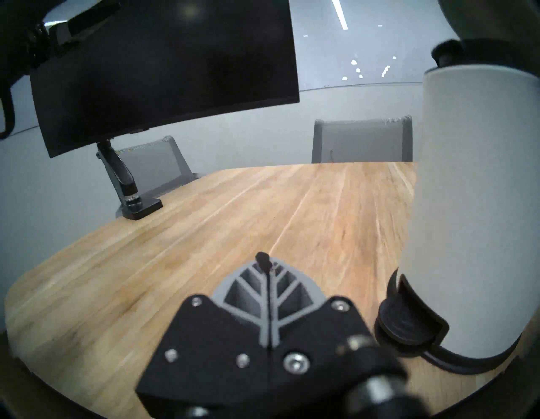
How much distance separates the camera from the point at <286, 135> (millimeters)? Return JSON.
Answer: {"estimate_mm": 2741}
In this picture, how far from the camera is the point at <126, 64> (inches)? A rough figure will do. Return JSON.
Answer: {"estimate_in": 16}
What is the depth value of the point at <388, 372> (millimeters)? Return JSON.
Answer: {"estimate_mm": 43}
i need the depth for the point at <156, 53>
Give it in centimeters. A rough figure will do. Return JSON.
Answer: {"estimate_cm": 39}
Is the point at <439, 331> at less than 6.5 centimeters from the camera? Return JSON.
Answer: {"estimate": false}
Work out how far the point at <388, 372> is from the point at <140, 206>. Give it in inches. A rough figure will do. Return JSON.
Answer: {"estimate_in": 25}
